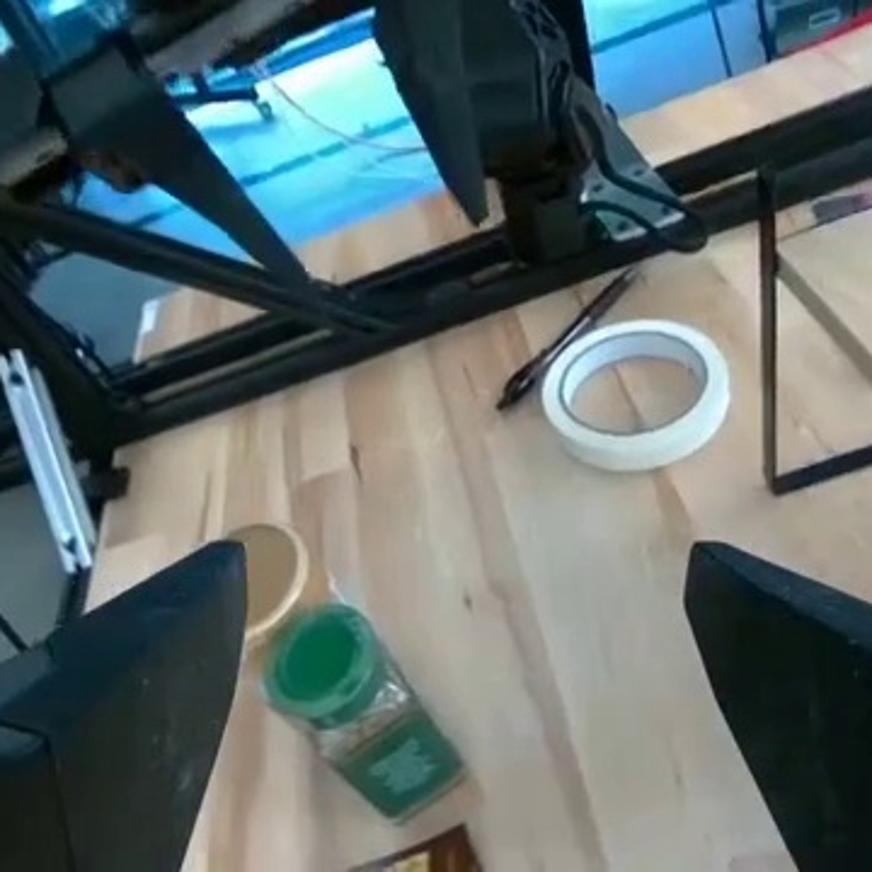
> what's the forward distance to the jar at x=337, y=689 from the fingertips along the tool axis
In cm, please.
Approximately 13.0 centimetres.
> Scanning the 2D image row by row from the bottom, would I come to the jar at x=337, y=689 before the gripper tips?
Yes.
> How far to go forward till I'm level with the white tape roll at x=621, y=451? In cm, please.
Close to 29.6 centimetres.
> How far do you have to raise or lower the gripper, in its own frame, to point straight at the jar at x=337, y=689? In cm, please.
The TCP, moving up or down in the gripper frame to center on the jar at x=337, y=689, needs to go 12.2 centimetres down.
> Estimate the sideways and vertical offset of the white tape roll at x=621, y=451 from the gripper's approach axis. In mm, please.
The gripper should go 108 millimetres to the right and 98 millimetres down.
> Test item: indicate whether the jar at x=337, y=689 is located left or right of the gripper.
Left, as far as I can tell.
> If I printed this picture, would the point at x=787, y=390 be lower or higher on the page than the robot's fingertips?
The point at x=787, y=390 is higher in the picture.
